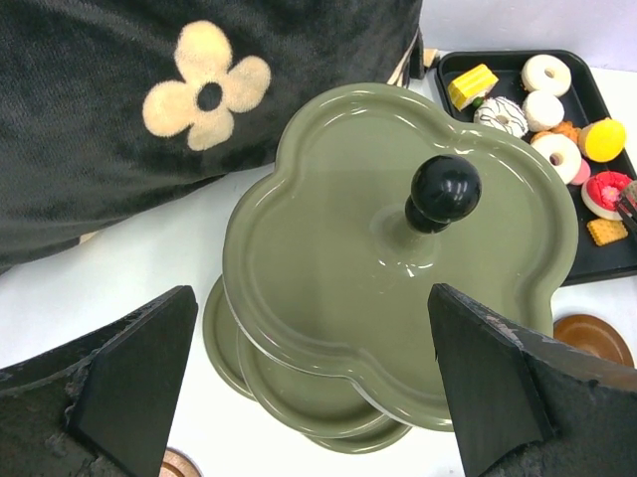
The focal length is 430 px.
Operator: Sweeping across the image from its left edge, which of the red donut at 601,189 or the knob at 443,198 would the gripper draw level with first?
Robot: the knob
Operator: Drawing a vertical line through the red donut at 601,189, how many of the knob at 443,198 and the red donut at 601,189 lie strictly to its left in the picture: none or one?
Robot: one
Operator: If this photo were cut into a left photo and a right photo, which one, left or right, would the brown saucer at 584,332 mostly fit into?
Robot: right
